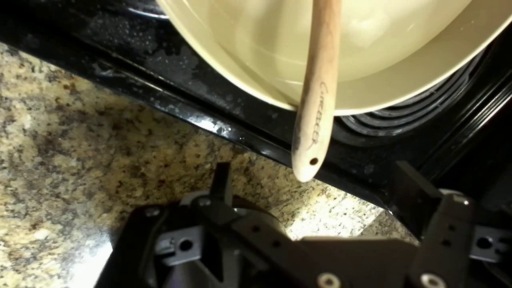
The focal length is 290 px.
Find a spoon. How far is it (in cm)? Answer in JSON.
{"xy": [320, 88], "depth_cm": 16.3}
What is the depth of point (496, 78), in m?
0.346
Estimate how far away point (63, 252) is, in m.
0.341
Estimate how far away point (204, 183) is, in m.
0.355
